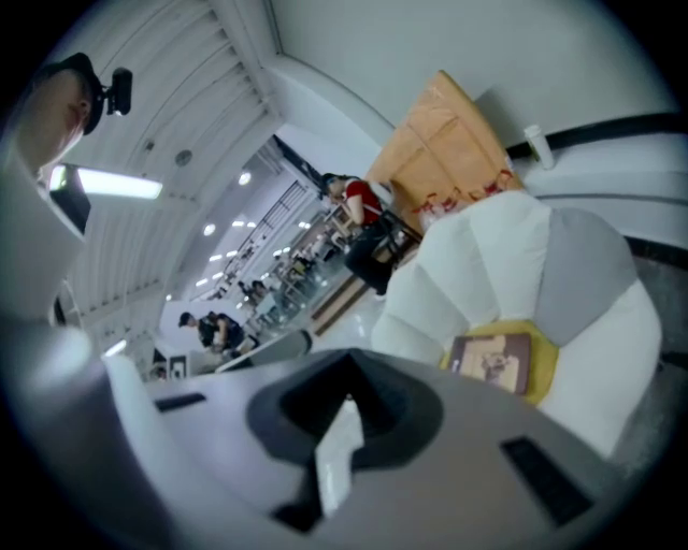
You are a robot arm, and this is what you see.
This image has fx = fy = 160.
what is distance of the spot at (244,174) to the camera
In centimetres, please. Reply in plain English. Depth: 493 cm.
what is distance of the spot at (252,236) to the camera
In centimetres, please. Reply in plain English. Depth: 512 cm.
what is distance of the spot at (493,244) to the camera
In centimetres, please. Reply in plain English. Depth: 33 cm.
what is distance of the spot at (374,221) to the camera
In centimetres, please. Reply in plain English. Depth: 127 cm.
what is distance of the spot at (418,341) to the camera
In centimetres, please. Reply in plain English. Depth: 51 cm.
